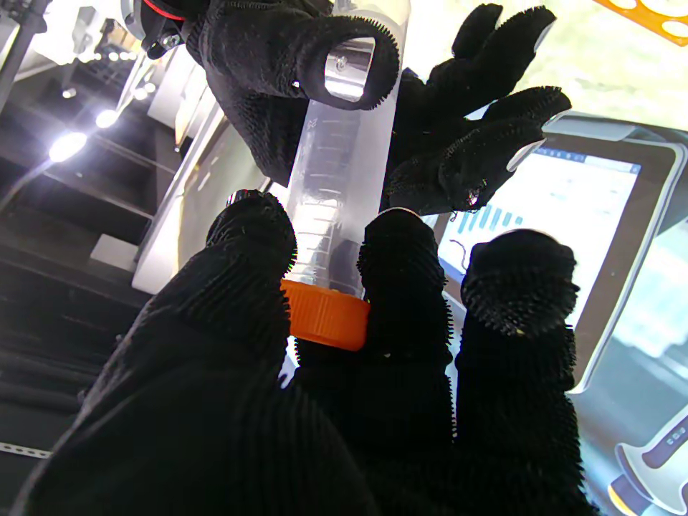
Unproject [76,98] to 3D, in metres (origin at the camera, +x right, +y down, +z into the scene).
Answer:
(-2.879, -1.713, 3.957)

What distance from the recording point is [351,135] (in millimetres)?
135

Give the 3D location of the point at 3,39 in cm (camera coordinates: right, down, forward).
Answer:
(-95.7, -61.4, 100.8)

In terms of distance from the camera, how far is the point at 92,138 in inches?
156.06

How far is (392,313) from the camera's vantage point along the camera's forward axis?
112 mm

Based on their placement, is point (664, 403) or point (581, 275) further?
point (581, 275)

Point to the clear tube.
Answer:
[327,178]

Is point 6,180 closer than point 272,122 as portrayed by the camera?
No

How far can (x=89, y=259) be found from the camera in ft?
10.62

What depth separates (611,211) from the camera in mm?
628

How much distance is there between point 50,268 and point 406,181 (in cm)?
357.9

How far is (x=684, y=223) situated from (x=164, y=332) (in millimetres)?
685

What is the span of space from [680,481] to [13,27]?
5.524 feet

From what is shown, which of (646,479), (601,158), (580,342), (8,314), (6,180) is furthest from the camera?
(6,180)

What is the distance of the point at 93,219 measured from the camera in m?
3.69

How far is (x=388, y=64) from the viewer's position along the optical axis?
0.11 m

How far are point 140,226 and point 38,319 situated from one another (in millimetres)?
1425

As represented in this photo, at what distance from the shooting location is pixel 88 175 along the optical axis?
3795mm
